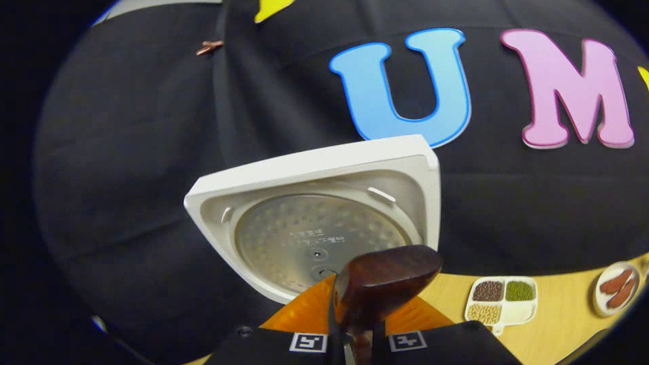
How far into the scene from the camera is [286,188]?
170 millimetres

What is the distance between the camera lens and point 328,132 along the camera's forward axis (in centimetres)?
51.2

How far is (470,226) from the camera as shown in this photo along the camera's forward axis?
41.7 centimetres

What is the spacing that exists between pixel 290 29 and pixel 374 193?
22.25 inches

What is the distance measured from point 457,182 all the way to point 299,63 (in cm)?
49.5

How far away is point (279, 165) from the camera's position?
6.43 inches

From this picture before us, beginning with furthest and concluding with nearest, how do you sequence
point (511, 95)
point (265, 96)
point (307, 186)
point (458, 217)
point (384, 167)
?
point (265, 96) > point (458, 217) > point (511, 95) > point (307, 186) > point (384, 167)

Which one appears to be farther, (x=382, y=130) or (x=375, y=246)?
(x=382, y=130)

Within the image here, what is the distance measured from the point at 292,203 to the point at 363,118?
353 mm

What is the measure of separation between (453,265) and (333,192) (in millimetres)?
515

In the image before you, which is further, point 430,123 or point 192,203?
point 430,123

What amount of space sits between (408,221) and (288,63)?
0.528 m

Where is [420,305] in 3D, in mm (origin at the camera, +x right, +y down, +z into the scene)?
(45, 70, 83)

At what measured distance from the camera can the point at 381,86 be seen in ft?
1.362

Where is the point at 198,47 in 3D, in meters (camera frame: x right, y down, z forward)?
(-0.463, -0.516, 0.515)

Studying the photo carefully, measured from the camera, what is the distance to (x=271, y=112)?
1.782ft

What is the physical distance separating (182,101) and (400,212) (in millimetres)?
790

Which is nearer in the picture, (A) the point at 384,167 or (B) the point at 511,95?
(A) the point at 384,167

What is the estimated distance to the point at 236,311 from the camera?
0.794 metres

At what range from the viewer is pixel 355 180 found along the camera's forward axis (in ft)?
0.518

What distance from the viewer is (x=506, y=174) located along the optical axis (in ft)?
1.100

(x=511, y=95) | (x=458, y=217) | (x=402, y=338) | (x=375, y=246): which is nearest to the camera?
(x=402, y=338)

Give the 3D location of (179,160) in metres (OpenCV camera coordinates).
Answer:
(-0.554, -0.088, 0.684)
